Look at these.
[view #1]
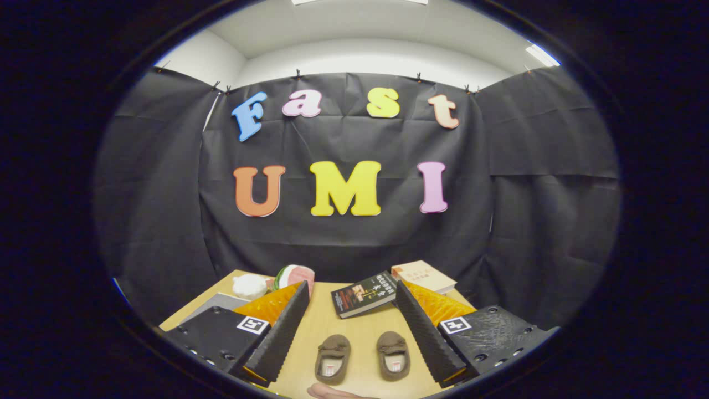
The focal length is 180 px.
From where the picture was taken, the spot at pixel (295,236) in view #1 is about 0.889 m away.
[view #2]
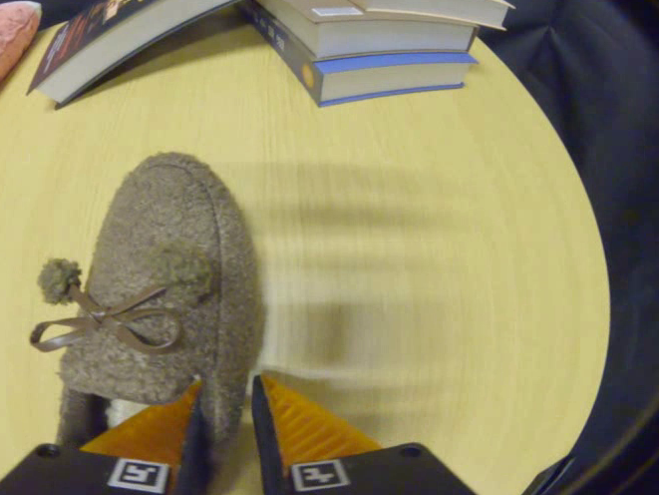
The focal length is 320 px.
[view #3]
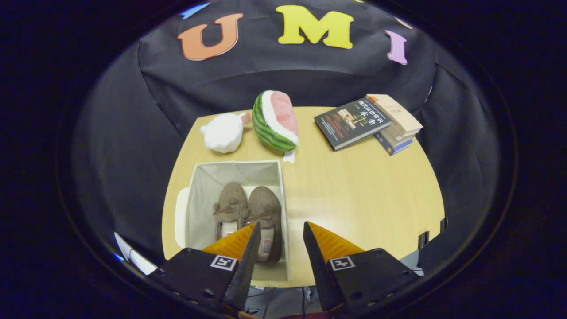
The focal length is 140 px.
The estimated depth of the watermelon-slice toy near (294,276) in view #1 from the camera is 0.625 m.
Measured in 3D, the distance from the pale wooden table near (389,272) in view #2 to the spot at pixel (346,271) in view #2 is 0.027 m.
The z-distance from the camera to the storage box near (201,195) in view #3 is 0.281 m.
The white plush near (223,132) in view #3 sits 0.428 m from the camera.
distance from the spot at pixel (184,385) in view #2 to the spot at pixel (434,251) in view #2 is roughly 0.171 m
